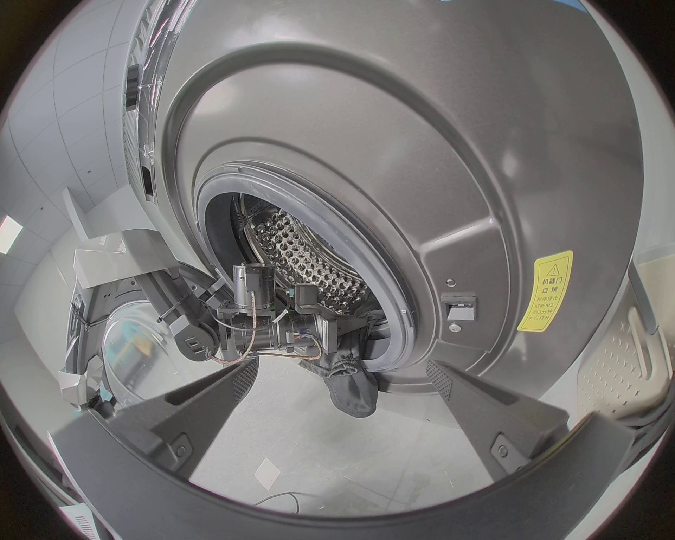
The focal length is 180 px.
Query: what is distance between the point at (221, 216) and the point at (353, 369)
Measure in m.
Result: 0.284m.
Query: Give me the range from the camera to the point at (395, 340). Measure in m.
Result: 0.156m.
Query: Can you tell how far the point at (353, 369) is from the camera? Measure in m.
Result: 0.233m.
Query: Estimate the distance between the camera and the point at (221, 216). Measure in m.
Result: 0.228m.
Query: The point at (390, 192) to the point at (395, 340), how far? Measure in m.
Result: 0.129m.
